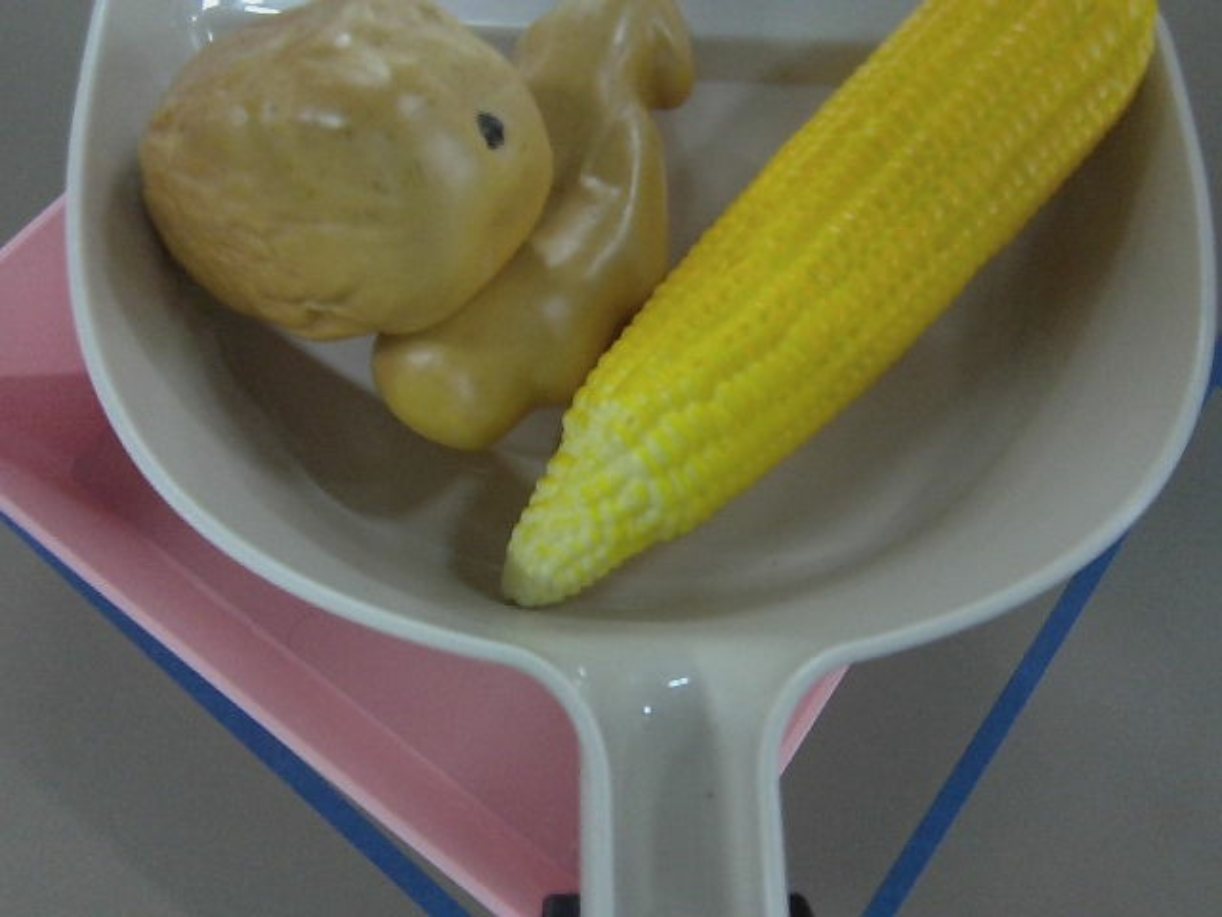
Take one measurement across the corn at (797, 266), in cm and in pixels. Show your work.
Actual size ≈ 4.3 cm
Endpoints: (731, 204), (897, 360)
Size in pixels = √((897 − 731)² + (360 − 204)²) = 228 px
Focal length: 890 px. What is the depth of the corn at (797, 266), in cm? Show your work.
Depth = focal length × actual size / size in pixels = 890 × 4.3 / 228 = 16.8 cm
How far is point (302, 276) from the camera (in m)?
0.153
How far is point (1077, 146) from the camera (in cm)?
16.6
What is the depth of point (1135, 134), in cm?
18.0
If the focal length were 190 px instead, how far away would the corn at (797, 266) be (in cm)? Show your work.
Depth = focal length × actual size / size in pixels = 190 × 4.3 / 228 = 3.6 cm
